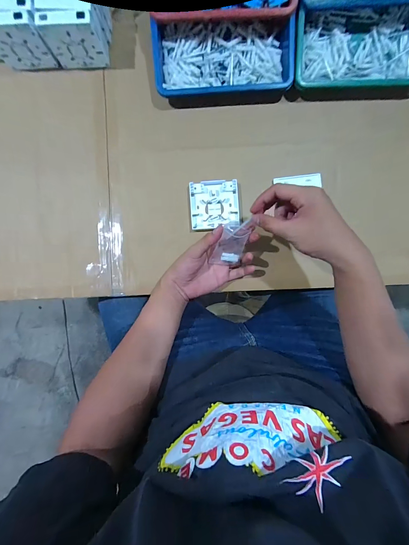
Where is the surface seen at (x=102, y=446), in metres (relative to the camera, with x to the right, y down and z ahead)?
(-0.124, 0.212, 0.312)

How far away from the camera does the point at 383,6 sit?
0.426 m

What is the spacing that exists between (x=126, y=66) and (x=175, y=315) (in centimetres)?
46.6

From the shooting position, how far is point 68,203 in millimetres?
498

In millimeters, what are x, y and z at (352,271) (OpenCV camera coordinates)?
(183, -1, 317)

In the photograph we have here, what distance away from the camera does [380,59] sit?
447 mm

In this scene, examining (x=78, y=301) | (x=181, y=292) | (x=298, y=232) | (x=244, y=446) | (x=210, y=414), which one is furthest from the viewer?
(x=78, y=301)

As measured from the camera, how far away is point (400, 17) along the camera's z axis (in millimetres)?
430

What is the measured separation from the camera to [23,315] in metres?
1.189

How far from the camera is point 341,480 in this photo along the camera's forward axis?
0.723 feet

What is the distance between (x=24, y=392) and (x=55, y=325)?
36.1cm

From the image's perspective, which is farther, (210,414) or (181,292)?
(181,292)

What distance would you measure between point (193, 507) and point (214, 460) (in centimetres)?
3.4

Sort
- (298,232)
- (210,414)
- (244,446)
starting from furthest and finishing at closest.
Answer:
(298,232)
(210,414)
(244,446)

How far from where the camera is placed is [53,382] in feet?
3.969

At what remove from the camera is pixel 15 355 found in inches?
46.83

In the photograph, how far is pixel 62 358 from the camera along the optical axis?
120.6 cm

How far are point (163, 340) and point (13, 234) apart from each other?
35.1cm

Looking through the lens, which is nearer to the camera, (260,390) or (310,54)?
(260,390)

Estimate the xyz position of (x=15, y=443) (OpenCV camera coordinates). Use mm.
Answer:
(-898, 811, 1216)

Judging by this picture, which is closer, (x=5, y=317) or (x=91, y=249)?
(x=91, y=249)

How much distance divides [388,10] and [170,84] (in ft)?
1.257

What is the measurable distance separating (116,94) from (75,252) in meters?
0.302
